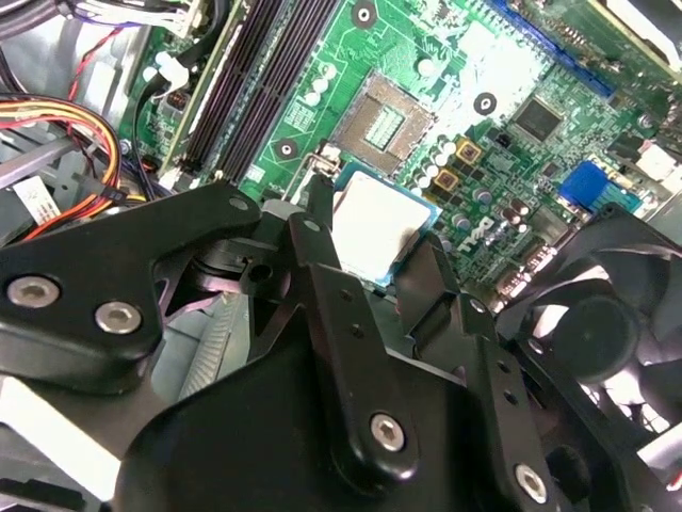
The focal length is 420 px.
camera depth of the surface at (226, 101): 208 mm
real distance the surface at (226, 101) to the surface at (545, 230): 184 mm
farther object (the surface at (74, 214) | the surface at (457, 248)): the surface at (457, 248)
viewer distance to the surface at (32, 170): 179 mm
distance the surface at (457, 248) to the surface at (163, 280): 204 mm
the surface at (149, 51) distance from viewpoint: 204 mm
